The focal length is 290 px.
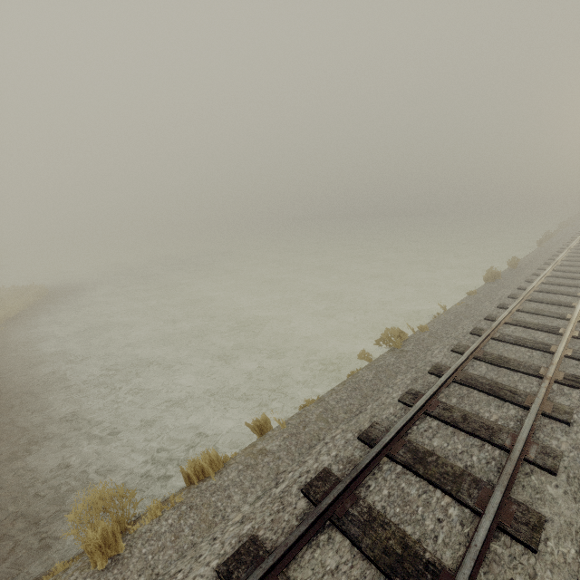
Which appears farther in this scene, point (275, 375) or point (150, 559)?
point (275, 375)

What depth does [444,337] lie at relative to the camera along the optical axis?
8.88 m

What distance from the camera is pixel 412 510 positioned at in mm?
3951

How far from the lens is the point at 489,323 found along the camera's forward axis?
9.34 meters

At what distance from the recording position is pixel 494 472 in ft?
14.5

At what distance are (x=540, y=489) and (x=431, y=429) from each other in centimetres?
156

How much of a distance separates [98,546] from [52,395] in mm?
6557

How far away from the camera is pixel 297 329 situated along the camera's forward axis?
41.3ft

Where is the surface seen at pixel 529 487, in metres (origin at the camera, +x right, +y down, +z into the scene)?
(3.44, 2.82, 4.16)

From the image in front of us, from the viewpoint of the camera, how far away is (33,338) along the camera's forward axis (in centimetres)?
1273

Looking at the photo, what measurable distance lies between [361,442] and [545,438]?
310 centimetres

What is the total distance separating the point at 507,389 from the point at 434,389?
63.3 inches

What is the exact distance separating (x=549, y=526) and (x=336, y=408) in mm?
3457

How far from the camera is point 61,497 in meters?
5.38

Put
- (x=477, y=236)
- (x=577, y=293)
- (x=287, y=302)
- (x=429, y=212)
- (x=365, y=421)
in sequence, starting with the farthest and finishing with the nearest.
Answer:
1. (x=429, y=212)
2. (x=477, y=236)
3. (x=287, y=302)
4. (x=577, y=293)
5. (x=365, y=421)

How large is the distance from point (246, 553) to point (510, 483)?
3.75 m

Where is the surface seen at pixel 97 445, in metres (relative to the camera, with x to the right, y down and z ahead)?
(-4.37, 3.53, 6.58)

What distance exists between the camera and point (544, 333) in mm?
8406

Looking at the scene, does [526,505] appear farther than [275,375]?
No

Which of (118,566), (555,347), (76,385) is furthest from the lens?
(76,385)

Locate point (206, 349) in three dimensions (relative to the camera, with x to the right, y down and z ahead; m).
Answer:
(-3.19, 2.26, 11.05)

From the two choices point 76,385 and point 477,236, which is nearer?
point 76,385
